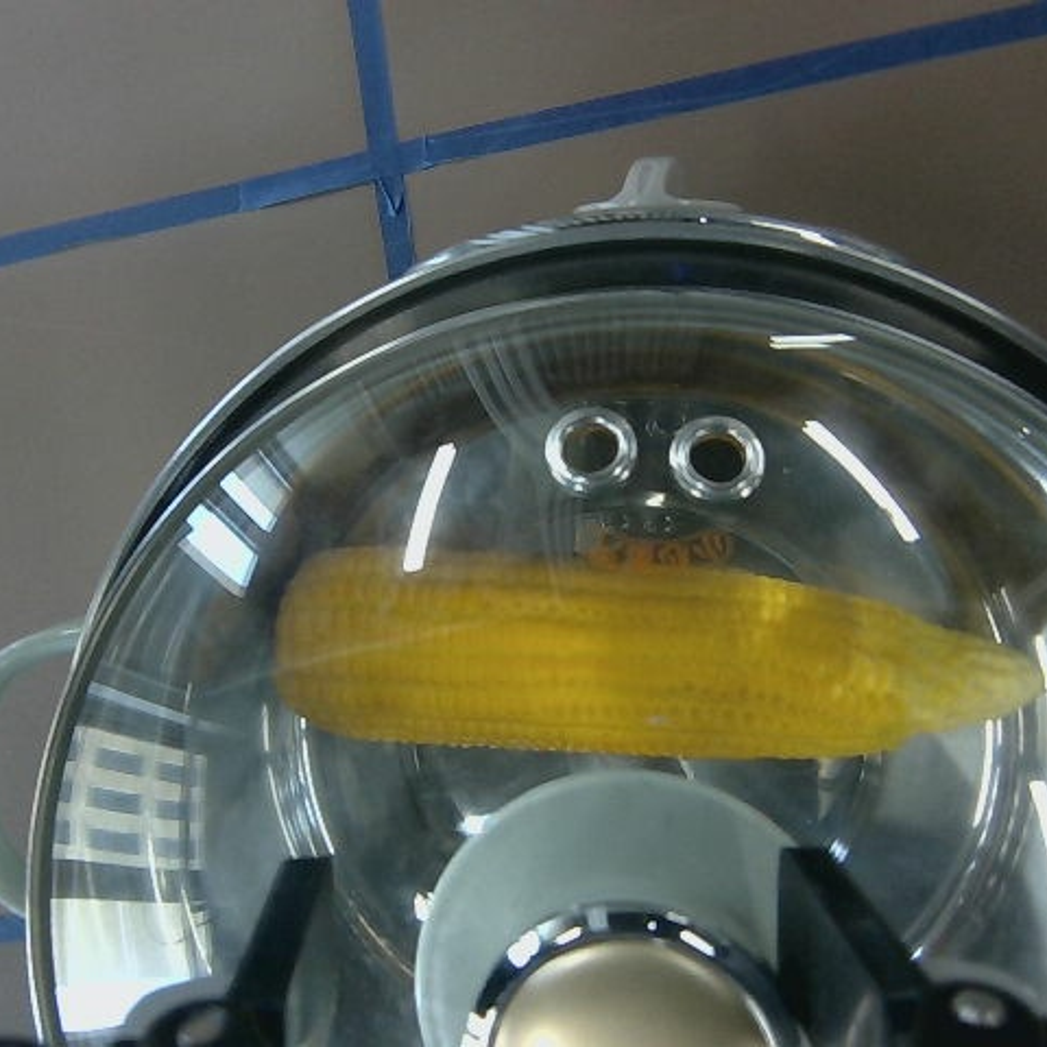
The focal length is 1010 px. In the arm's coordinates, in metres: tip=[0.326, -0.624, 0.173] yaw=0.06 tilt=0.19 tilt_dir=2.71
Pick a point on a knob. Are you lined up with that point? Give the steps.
Knob: at (622, 1002)
Going straight down, the gripper lands at: (550, 896)
Gap right in the image ≈ 0.012 m
Gap up in the image ≈ -0.006 m
Image right, in the arm's axes = (cos(yaw), sin(yaw)) = (cos(0.06), sin(0.06)) = (0.998, 0.060)
Image up, in the arm's axes = (-sin(yaw), cos(yaw)) = (-0.060, 0.998)
Move = gap right * image right + gap up * image up = 0.012 * (0.998, 0.060) + (-0.006) * (-0.060, 0.998) = (0.012, -0.005) m
Target = tip + move = (0.326, -0.624) + (0.012, -0.005) = (0.338, -0.629) m
Length of the move = sqrt(0.012^2 + (-0.005)^2) = 0.013 m
Lined up (within 0.02 m)? 0.013 < 0.02, so yes
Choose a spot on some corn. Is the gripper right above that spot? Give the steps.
Corn: at (646, 655)
Going straight down, the gripper lands at: (550, 896)
Gap right in the image ≈ 0.016 m
Gap up in the image ≈ 0.028 m
Image right, in the arm's axes = (cos(yaw), sin(yaw)) = (cos(0.06), sin(0.06)) = (0.998, 0.060)
Image up, in the arm's axes = (-sin(yaw), cos(yaw)) = (-0.060, 0.998)
Move = gap right * image right + gap up * image up = 0.016 * (0.998, 0.060) + 0.028 * (-0.060, 0.998) = (0.014, 0.029) m
Target = tip + move = (0.326, -0.624) + (0.014, 0.029) = (0.340, -0.595) m
Length of the move = sqrt(0.014^2 + 0.029^2) = 0.032 m
Lined up (within 0.02 m)? 0.032 >= 0.02, so no
